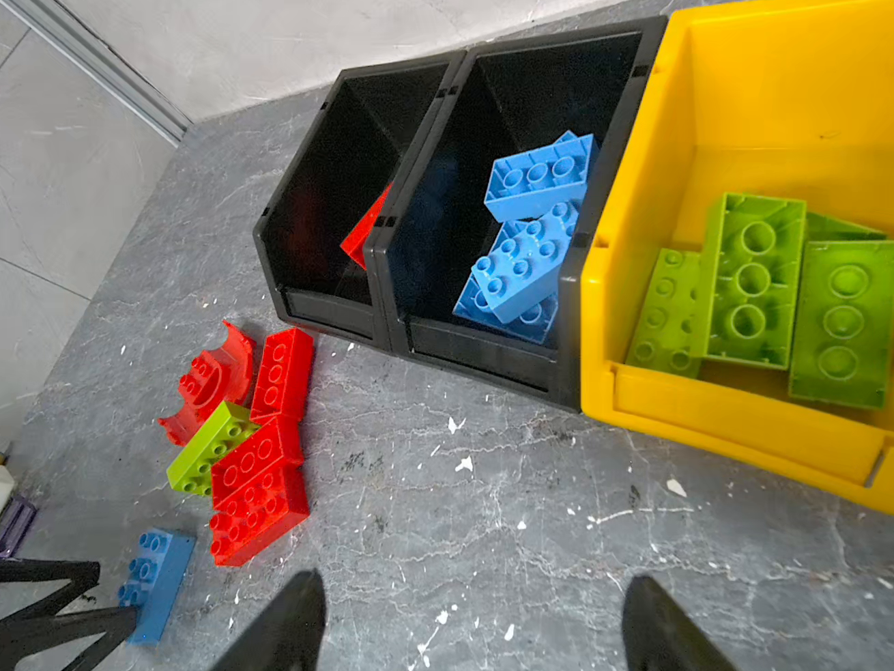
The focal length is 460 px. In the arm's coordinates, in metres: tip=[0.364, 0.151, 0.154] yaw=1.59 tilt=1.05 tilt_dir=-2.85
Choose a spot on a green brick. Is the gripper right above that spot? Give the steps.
Green brick: at (750, 259)
Going straight down, the gripper lands at: (607, 603)
Gap right in the image ≈ 0.086 m
Gap up in the image ≈ 0.113 m
Image right, in the arm's axes = (cos(yaw), sin(yaw)) = (cos(1.59), sin(1.59)) = (-0.019, 1.000)
Image up, in the arm's axes = (-sin(yaw), cos(yaw)) = (-1.000, -0.019)
Move = gap right * image right + gap up * image up = 0.086 * (-0.019, 1.000) + 0.113 * (-1.000, -0.019) = (-0.115, 0.084) m
New position = tip + move = (0.364, 0.151) + (-0.115, 0.084) = (0.249, 0.235) m
Distance to move = sqrt((-0.115)^2 + 0.084^2) = 0.142 m
Lined up (within 0.02 m)? 0.142 >= 0.02, so no
